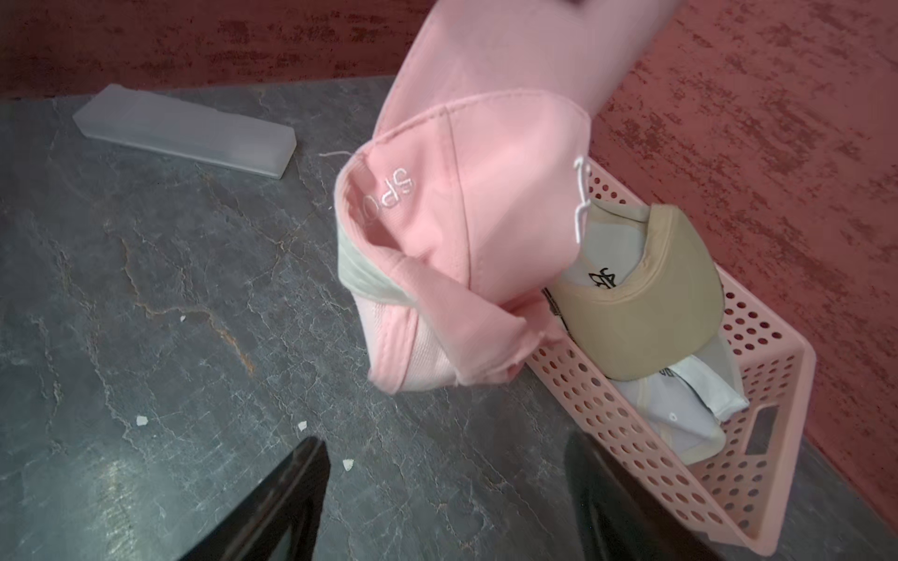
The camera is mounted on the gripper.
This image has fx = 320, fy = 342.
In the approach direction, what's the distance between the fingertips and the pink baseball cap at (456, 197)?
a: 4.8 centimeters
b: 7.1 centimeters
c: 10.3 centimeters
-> b: 7.1 centimeters
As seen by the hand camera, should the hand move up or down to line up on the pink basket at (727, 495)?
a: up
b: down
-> b: down
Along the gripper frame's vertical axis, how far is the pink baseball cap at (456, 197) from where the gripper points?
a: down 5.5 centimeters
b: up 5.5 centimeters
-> b: up 5.5 centimeters
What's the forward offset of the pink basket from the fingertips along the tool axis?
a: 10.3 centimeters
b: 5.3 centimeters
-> a: 10.3 centimeters
